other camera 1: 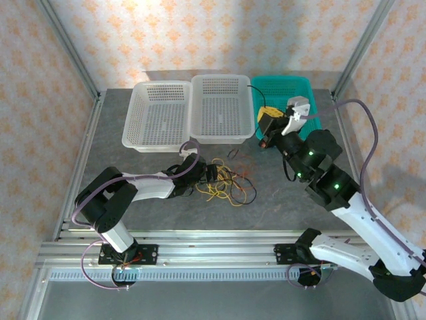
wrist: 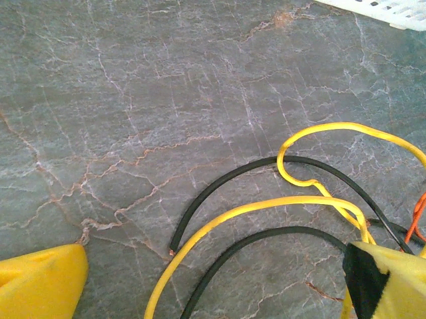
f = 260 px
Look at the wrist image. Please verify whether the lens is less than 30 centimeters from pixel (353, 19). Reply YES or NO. YES
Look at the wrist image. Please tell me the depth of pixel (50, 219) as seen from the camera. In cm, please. The depth is 9.6 centimeters.
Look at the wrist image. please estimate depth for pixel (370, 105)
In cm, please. Roughly 16.4 centimeters from the viewpoint.
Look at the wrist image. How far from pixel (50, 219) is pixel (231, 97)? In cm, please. I get 9.5 centimeters.
